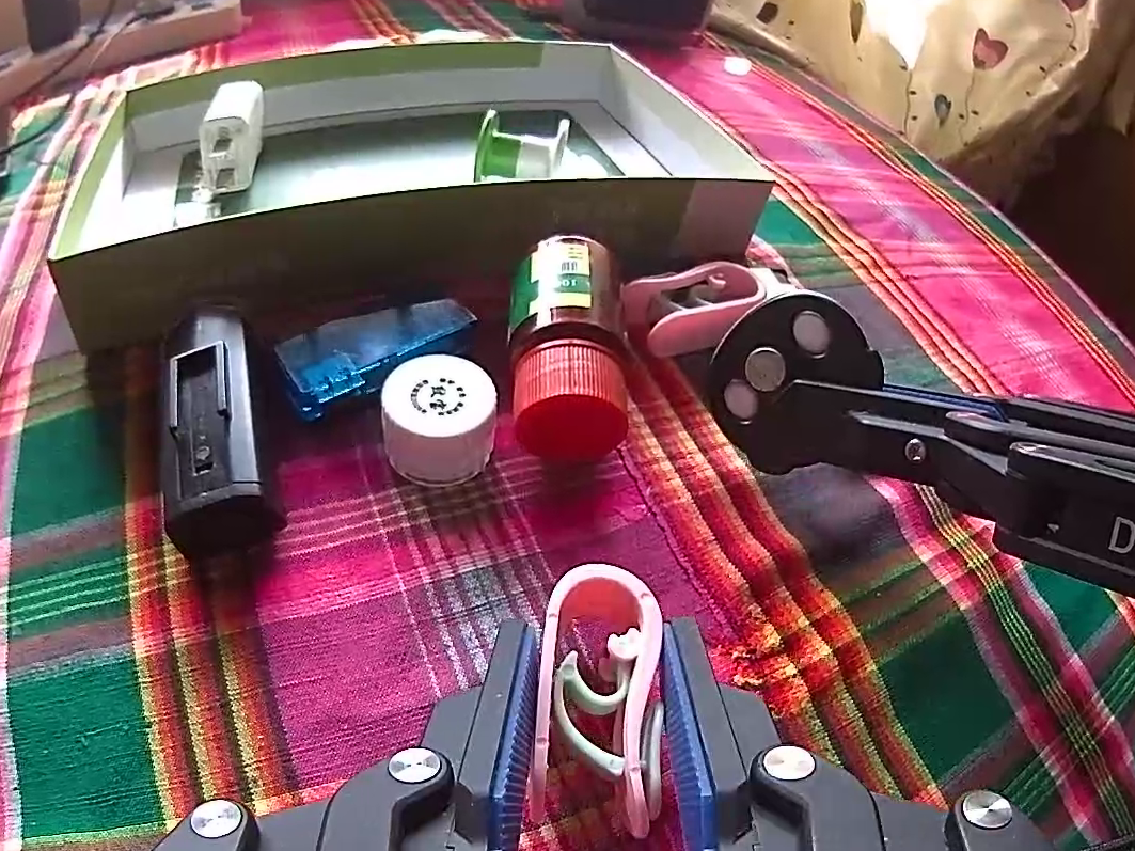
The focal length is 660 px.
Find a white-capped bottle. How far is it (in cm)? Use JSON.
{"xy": [440, 416], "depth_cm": 14.5}
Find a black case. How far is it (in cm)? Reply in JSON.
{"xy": [210, 427], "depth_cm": 12.8}
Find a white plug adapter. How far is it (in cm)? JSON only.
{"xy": [232, 139], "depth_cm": 19.6}
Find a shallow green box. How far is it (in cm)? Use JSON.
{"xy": [403, 235], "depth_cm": 17.8}
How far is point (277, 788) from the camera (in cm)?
10.5
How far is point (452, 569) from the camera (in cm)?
14.1
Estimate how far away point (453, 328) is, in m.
0.168
